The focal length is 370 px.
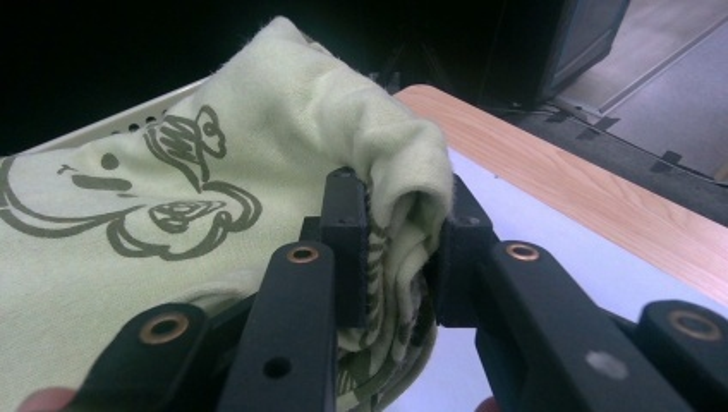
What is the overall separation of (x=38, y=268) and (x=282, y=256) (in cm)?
10.2

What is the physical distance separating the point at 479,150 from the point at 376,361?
35.1 centimetres

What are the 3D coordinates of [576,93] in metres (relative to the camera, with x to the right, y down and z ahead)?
(0.935, -0.494, 1.632)

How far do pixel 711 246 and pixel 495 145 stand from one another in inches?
7.99

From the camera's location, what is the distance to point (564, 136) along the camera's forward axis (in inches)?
56.69

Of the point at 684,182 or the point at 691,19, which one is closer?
the point at 684,182

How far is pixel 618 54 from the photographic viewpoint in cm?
184.6

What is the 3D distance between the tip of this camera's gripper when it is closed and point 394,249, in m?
0.03

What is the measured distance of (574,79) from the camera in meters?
1.57

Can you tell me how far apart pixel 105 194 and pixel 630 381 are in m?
0.17

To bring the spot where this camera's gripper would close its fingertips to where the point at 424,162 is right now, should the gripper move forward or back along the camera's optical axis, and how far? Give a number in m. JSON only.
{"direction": "back", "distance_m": 0.027}

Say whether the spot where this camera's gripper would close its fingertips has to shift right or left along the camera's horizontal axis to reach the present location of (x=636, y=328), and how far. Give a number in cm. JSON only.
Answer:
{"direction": "right", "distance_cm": 3.8}

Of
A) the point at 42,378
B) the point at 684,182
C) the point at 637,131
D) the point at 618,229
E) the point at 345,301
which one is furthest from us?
the point at 637,131

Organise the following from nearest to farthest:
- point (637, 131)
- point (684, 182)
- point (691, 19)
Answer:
1. point (684, 182)
2. point (637, 131)
3. point (691, 19)

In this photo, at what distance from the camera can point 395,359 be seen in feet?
0.30

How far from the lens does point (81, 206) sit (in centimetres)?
14.3

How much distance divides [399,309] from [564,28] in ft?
4.77

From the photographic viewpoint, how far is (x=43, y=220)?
0.14m

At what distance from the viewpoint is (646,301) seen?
0.844ft

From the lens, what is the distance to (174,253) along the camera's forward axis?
126 mm

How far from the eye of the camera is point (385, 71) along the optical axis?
1.45 m

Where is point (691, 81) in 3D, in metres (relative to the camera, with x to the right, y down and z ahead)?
(1.443, -0.548, 1.634)

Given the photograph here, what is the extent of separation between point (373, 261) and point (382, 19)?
1446mm

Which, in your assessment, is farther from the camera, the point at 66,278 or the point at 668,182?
the point at 668,182

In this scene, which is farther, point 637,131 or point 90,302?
point 637,131

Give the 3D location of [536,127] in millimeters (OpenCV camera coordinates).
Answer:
(689, -310, 1480)

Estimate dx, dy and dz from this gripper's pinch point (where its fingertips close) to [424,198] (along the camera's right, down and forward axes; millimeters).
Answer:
(5, -8, -28)
